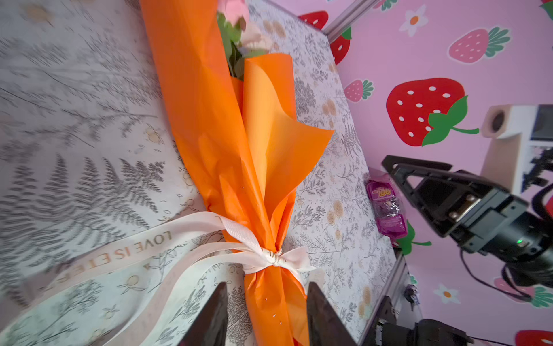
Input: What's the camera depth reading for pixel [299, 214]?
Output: 0.357 metres
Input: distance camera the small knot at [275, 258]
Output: 0.223 metres
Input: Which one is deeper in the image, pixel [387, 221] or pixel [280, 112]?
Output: pixel [387, 221]
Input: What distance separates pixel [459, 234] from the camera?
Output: 0.205 metres
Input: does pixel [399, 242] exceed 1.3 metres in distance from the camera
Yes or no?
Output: no
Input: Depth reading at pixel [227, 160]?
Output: 0.206 metres
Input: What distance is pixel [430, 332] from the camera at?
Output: 0.363 metres
